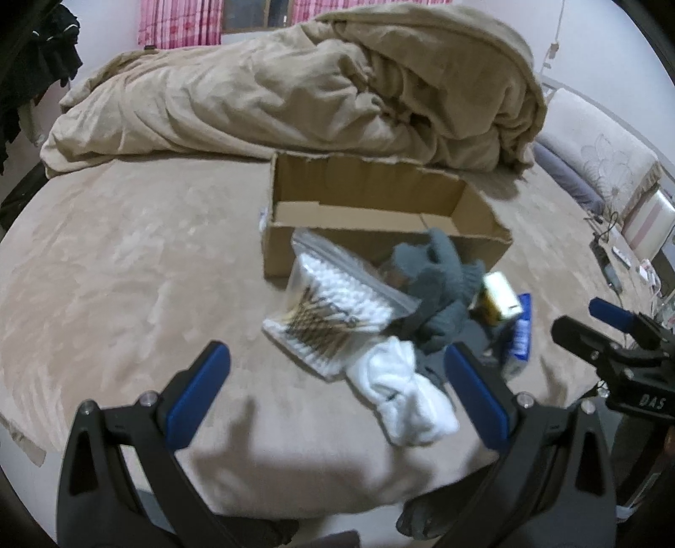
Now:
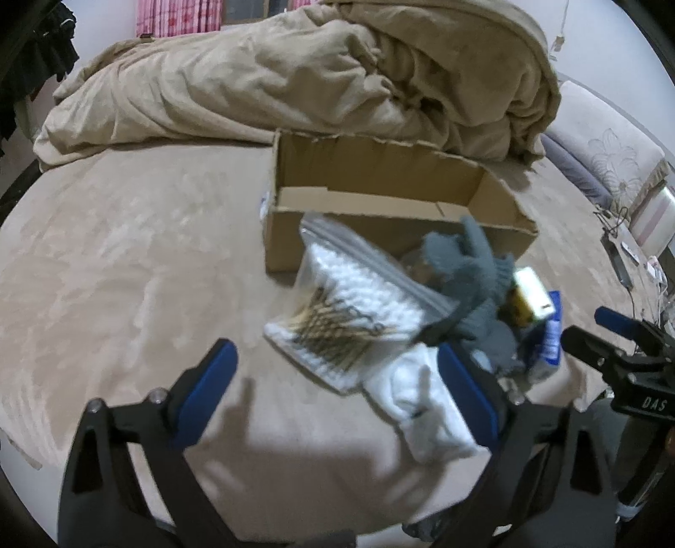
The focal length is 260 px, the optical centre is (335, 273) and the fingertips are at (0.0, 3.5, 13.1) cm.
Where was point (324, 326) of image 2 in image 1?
[309, 320]
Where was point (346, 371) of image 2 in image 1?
[330, 359]
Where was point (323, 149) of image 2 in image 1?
[315, 168]
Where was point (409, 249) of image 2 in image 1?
[386, 258]
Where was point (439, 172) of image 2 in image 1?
[422, 186]
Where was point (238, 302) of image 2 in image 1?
[240, 303]
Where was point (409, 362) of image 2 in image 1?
[382, 351]
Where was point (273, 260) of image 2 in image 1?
[271, 267]
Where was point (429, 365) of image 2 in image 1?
[400, 354]
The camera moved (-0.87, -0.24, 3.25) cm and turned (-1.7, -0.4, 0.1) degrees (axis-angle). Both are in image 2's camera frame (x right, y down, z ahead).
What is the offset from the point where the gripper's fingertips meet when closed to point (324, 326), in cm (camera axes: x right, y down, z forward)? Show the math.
Match in image 1: (309, 320)
Lens distortion: small
With the camera's turn undone = (309, 320) rotated by (1.7, 0.4, -0.1) degrees = (311, 312)
Parallax in y = 312 - 326 = -14 px
Pixels from centre = 312 - 273 = 39 px
Depth = (focal length · move down - pixels from centre · move ahead) / parallax = (260 · (-0.24) - 39 · 3.25) / (-14) = (-62.4 - 126.75) / (-14) = -189.15 / (-14) = 13.5 cm
Right of the camera = (x - centre x) · depth / focal length = (324 - 335) · 13.5 / 260 = -0.6 cm
Down from the camera = (y - centre y) · depth / focal length = (326 - 273) · 13.5 / 260 = 2.8 cm
From the fingertips = (right, down, depth) - fingertips = (-0.6, 2.8, 13.5) - (0.0, 3.5, 13.1) = (-0.6, -0.7, 0.4) cm
Between the fingers? maybe
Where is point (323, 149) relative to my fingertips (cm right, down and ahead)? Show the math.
Match in image 1: (315, 168)
Lens distortion: too large to triangulate
Depth ≈ 23.8 cm
Right of the camera ≈ -1.2 cm
Down from the camera ≈ -12.4 cm
From the fingertips = (right, down, depth) - fingertips = (-1.2, -12.4, 23.8) - (0.0, 3.5, 13.1) = (-1.2, -15.9, 10.7) cm
Between the fingers? no
